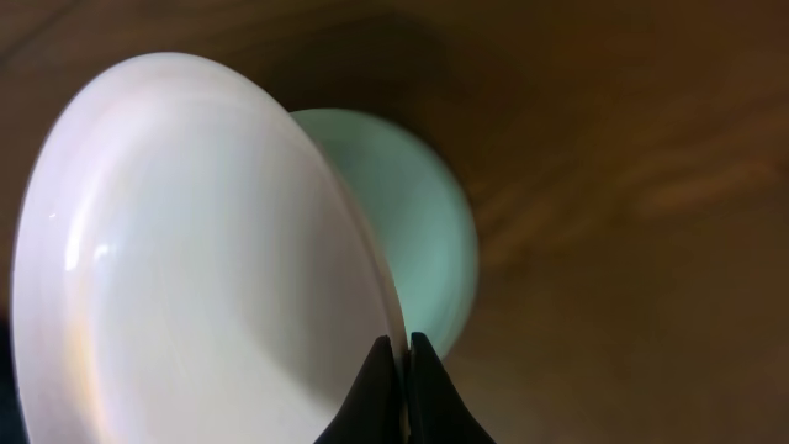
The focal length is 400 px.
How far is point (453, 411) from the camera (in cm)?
6.1
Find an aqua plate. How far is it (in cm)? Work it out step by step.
Position in the image: (424, 234)
Edge pixels: (355, 111), (465, 320)
Size in pixels = √((465 − 355)² + (320 − 111)²) = 236 px
Actual size ≈ 15.7 cm
Depth = focal length × actual size ÷ size in pixels = 400 × 15.7 ÷ 236 = 26.6 cm
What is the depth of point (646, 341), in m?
0.253
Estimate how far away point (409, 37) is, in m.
0.284
